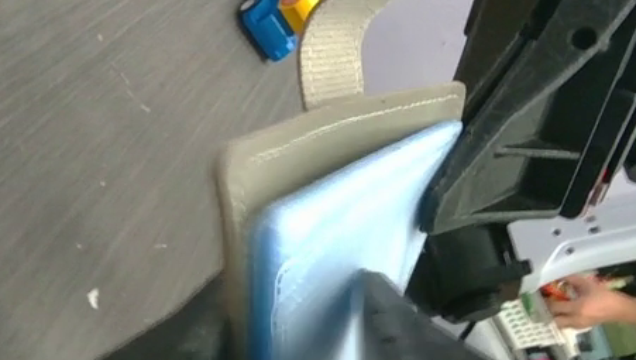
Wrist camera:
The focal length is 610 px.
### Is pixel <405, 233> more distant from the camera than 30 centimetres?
no

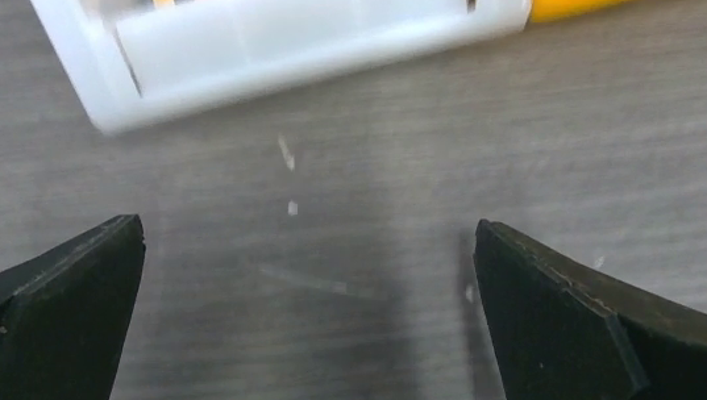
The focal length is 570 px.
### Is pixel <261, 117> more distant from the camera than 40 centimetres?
no

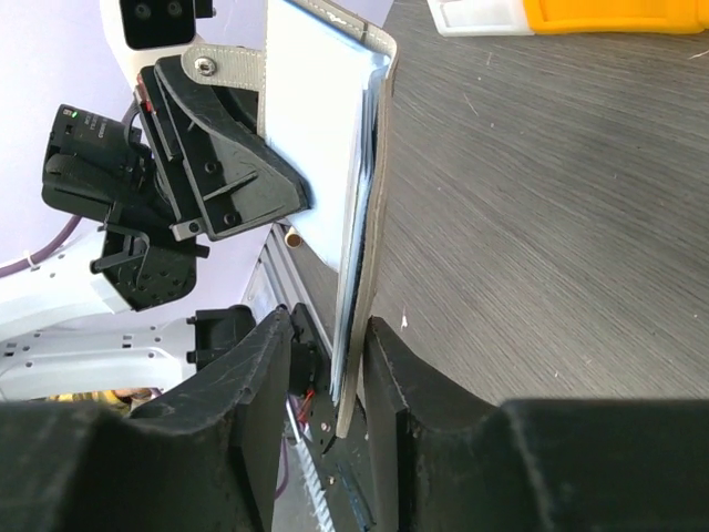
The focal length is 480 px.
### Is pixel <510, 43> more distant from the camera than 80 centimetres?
no

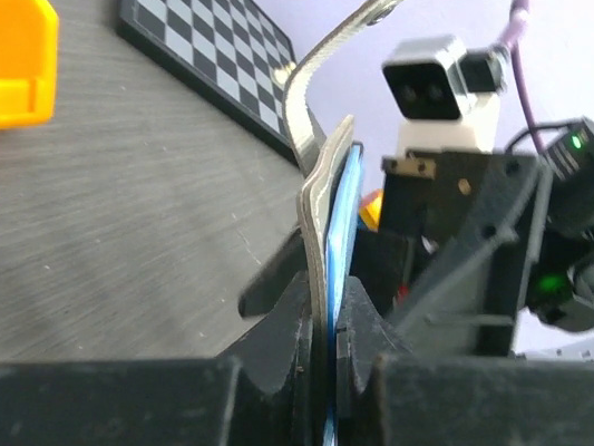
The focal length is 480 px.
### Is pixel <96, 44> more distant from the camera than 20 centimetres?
yes

